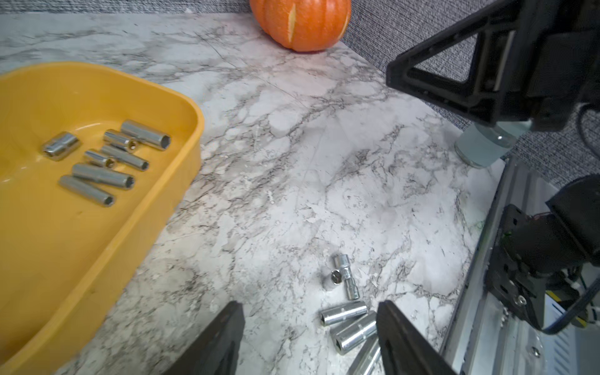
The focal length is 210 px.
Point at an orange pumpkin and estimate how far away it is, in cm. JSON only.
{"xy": [307, 25], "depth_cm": 40.3}
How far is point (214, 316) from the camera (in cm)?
17.2
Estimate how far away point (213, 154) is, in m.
0.258
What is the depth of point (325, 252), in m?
0.230
